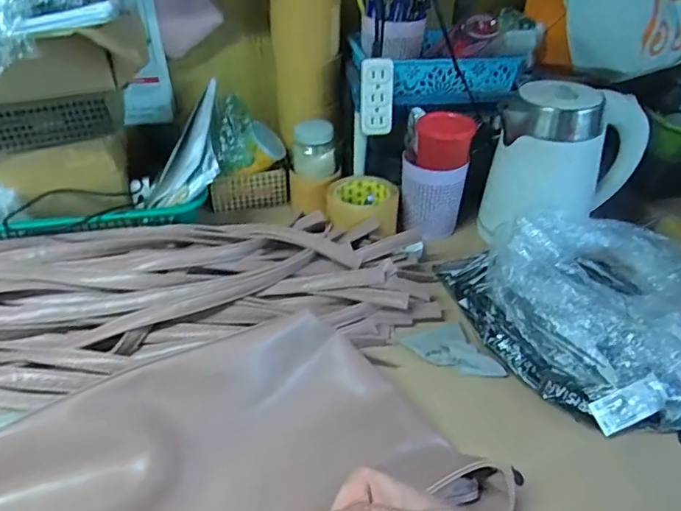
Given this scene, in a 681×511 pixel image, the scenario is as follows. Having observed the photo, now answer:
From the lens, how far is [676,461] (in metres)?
0.502

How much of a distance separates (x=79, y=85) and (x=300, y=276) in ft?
1.093

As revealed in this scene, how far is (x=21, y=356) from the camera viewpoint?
530 millimetres

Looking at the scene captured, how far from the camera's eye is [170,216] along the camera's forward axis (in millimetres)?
697

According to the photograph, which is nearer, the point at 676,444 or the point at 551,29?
the point at 676,444

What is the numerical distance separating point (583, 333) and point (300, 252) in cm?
33.0

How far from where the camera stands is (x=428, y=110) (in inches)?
29.51

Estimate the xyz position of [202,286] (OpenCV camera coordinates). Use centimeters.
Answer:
(-15.8, 3.6, 60.0)

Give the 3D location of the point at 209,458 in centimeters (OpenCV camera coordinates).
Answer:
(-10.8, 16.6, 42.9)

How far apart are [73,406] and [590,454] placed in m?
0.470

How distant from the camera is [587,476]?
0.512 m

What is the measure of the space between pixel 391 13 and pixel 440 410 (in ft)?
1.809

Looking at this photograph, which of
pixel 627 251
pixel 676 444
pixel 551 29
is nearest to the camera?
pixel 676 444

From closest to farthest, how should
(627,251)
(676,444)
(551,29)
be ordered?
(676,444) < (627,251) < (551,29)

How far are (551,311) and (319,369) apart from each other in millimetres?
235

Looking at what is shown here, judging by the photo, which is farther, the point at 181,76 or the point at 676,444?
the point at 181,76

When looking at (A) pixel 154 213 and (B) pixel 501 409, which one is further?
(A) pixel 154 213

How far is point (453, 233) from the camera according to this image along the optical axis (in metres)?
0.793

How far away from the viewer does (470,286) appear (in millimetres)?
635

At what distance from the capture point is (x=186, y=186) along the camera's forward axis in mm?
689

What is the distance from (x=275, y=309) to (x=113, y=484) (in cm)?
25.8

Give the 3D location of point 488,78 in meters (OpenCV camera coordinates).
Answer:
(0.217, -0.260, 0.771)

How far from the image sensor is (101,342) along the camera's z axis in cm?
54.8
